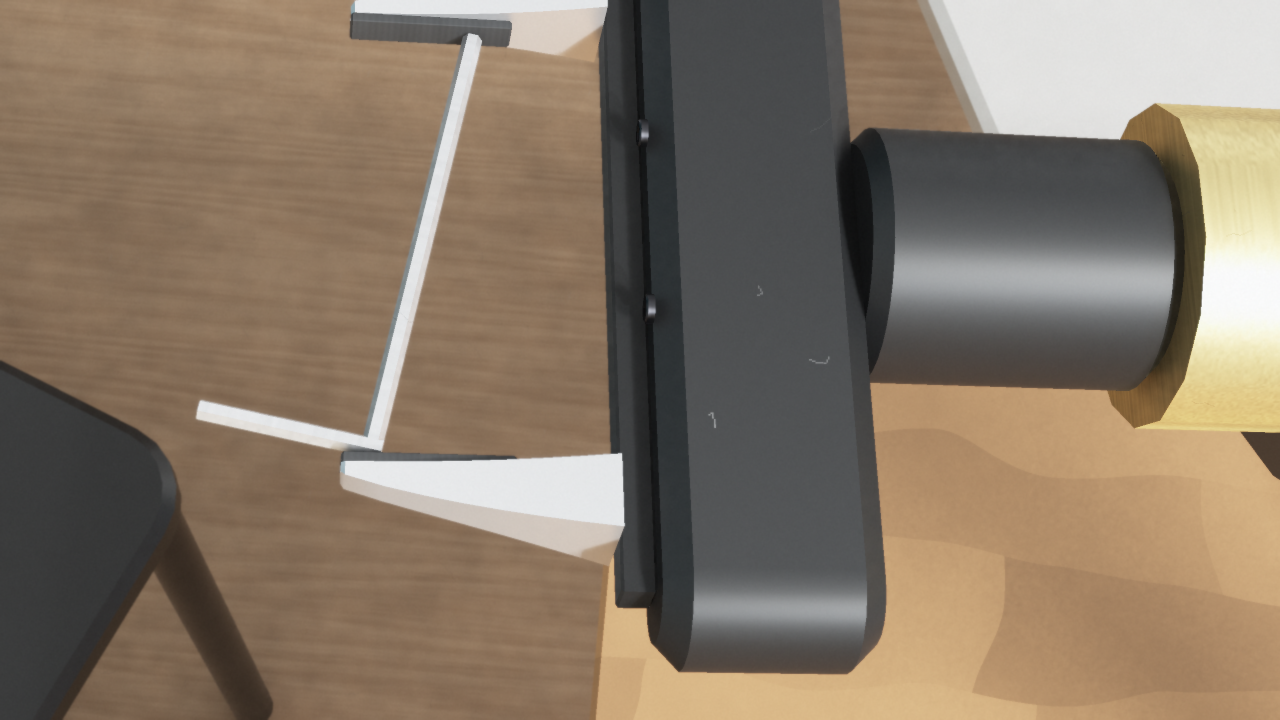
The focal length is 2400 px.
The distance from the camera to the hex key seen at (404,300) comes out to 40.5 centimeters.
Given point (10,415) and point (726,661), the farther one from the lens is point (10,415).
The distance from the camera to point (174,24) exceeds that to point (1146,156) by 142.8 centimeters.
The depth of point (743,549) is 38.2 centimeters.
